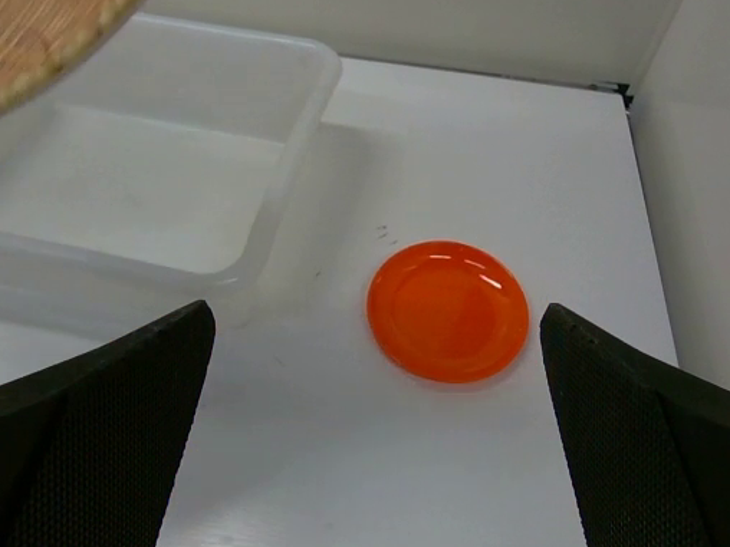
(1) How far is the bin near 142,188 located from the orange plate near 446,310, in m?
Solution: 0.35 meters
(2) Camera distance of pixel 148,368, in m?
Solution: 0.11 meters
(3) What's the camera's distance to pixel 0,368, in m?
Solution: 0.50 meters
